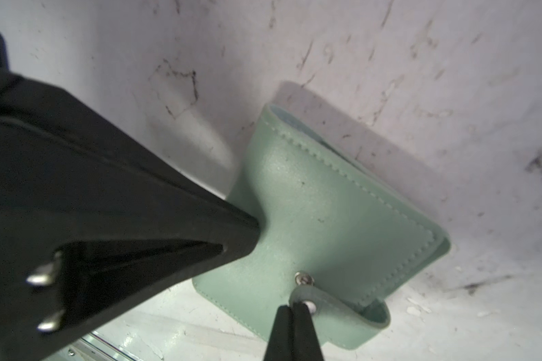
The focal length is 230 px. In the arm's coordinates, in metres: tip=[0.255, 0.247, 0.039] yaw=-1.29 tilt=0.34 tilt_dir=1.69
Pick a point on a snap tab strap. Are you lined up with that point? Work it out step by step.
Snap tab strap: pixel (342, 316)
Where the gripper would land: (300, 296)
Offset right in the image ≈ 0.020 m
Offset up in the image ≈ 0.000 m
Image right, in the arm's axes = (cos(yaw), sin(yaw)) = (cos(-1.29), sin(-1.29)) = (0.277, -0.961)
Image up, in the arm's axes = (-sin(yaw), cos(yaw)) = (0.961, 0.277)
Move = offset right × image right + offset up × image up = 0.020 × (0.277, -0.961) + 0.000 × (0.961, 0.277) = (0.006, -0.019) m
New position = tip + move = (0.255, 0.247) + (0.006, -0.019) = (0.261, 0.228) m
Distance to move = √(0.006² + (-0.019)²) = 0.01992 m
Lined up (within 0.02 m)? 0.01992 < 0.02, so yes
